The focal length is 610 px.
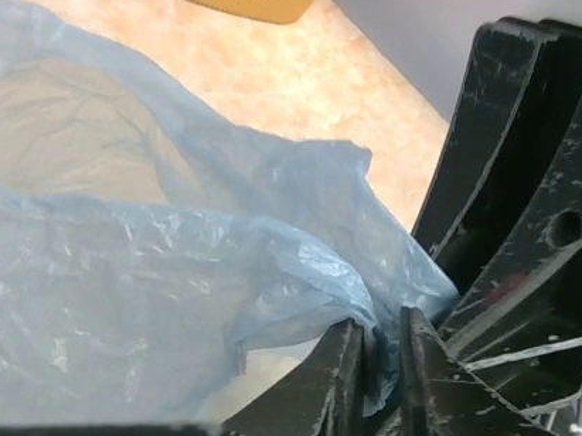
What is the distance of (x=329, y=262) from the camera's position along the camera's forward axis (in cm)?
15.6

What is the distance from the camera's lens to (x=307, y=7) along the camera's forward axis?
704 millimetres

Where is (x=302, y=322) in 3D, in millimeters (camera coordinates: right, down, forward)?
(3, 27, 157)

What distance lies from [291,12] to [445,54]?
21.4 centimetres

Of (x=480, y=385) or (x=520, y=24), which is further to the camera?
(x=520, y=24)

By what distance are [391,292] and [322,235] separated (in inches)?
1.00

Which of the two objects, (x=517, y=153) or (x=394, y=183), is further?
(x=394, y=183)

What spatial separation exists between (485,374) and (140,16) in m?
0.531

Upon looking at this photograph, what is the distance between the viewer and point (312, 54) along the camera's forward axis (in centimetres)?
69.5

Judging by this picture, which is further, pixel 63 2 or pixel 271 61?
pixel 271 61

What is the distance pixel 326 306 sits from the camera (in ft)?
0.495

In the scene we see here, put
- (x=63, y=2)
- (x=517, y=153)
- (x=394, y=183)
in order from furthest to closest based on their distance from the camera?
(x=394, y=183) > (x=63, y=2) > (x=517, y=153)

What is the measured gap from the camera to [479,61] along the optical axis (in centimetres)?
16.4

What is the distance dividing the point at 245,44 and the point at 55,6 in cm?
17.8

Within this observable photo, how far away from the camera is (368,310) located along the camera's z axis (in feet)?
0.478

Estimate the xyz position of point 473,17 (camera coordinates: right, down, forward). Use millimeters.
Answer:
(222, -244, 728)

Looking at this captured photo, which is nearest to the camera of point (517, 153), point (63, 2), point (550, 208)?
point (550, 208)

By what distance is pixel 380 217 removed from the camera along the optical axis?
0.521 ft

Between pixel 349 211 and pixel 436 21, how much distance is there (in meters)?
0.662

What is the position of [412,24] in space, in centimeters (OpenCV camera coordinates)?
(15.6, -24.6, 77.4)

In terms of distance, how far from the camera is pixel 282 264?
16.5 cm

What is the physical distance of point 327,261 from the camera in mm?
157
